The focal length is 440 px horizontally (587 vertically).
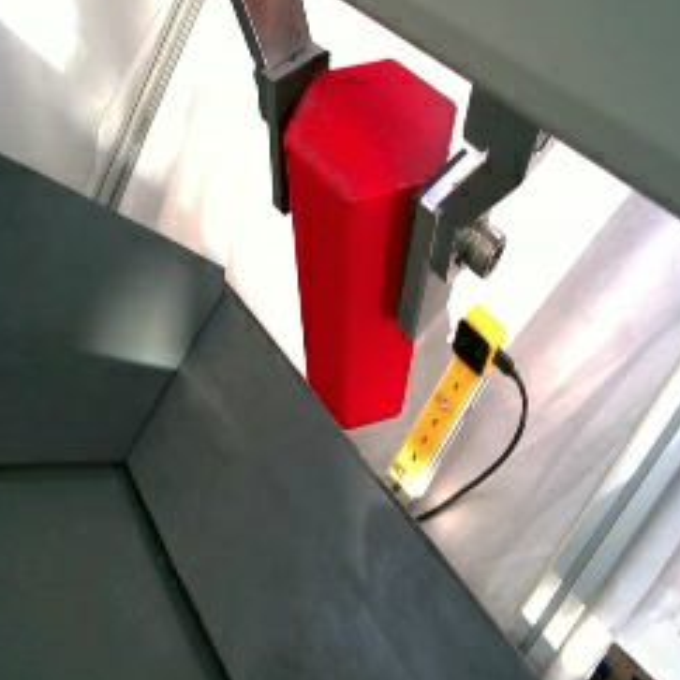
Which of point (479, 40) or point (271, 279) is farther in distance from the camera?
point (271, 279)

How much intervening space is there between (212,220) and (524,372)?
55.2 cm

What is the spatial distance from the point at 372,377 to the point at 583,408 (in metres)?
0.41

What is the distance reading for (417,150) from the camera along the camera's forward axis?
0.12m

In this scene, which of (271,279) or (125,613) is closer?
(125,613)

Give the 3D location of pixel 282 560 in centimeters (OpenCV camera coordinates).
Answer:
(-5.5, 15.8, 41.8)

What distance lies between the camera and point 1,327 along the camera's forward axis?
368 millimetres

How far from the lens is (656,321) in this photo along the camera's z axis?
18.19 inches

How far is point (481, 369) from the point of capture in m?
0.48

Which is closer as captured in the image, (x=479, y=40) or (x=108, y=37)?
(x=479, y=40)

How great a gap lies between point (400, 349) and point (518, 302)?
1.397 feet

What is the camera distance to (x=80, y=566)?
356mm

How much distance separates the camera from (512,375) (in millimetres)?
460

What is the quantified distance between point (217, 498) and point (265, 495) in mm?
48

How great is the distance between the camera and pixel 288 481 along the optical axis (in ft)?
1.52

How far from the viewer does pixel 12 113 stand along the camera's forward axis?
0.77 metres

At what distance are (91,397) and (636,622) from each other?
0.54 m

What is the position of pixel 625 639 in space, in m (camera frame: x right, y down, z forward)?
(0.257, 0.203, 0.404)

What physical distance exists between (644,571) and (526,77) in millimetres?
462

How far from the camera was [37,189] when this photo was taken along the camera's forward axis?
0.40 m

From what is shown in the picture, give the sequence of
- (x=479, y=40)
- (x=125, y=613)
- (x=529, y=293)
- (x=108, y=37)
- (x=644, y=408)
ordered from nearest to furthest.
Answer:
(x=479, y=40)
(x=125, y=613)
(x=644, y=408)
(x=529, y=293)
(x=108, y=37)

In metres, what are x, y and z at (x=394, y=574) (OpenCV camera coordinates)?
(0.052, 0.167, 0.421)

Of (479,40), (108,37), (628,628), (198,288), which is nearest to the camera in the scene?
(479,40)
